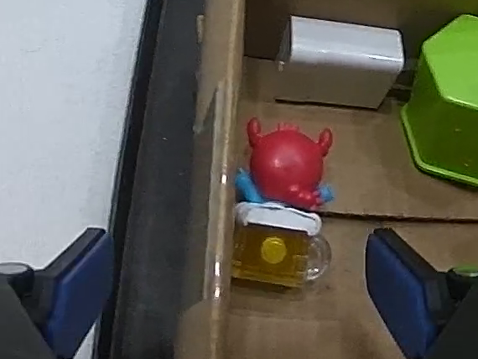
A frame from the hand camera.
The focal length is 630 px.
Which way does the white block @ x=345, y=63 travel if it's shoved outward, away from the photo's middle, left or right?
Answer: right
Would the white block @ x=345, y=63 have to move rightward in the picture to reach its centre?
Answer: no
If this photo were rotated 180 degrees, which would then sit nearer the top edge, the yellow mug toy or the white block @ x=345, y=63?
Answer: the yellow mug toy
